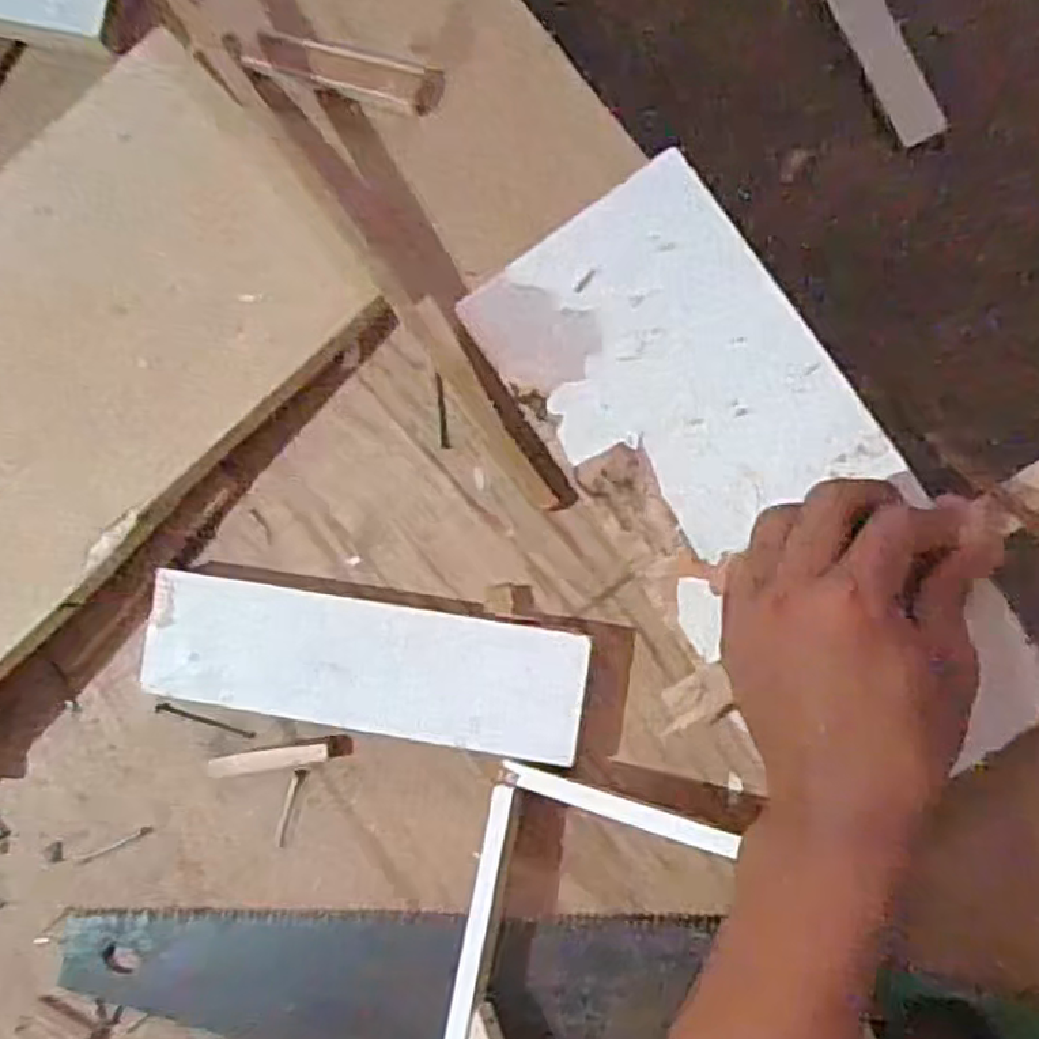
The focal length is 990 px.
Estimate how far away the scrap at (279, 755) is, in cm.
46.1
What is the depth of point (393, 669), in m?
0.436
